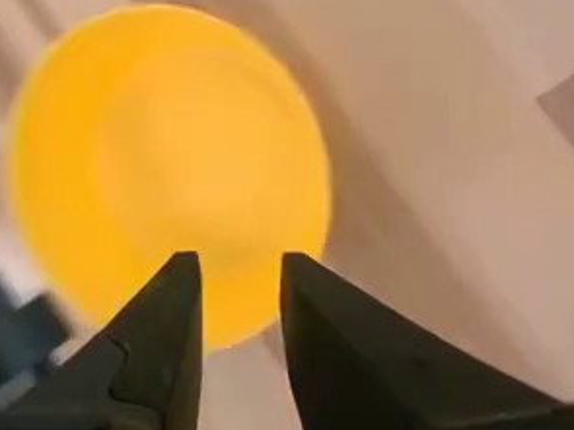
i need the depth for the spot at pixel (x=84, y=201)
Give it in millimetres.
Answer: roughly 264 millimetres
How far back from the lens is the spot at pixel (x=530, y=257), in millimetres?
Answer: roughly 235 millimetres
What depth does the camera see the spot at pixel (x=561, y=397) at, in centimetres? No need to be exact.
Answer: roughly 25 centimetres
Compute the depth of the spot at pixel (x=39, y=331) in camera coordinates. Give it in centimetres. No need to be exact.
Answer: roughly 30 centimetres
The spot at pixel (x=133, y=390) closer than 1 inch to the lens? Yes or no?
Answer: no
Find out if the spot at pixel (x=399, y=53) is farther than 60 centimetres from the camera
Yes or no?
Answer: no
